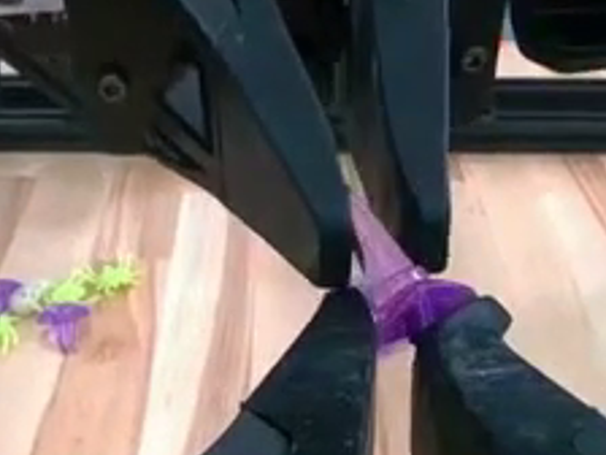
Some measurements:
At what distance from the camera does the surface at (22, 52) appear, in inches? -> 6.6 in
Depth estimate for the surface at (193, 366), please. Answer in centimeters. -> 39.7 cm
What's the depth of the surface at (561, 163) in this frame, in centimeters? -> 55.3 cm
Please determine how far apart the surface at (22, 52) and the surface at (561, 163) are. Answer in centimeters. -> 44.3 cm
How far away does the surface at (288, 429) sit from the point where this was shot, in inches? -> 2.8 in
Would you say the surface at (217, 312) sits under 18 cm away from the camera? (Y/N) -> N
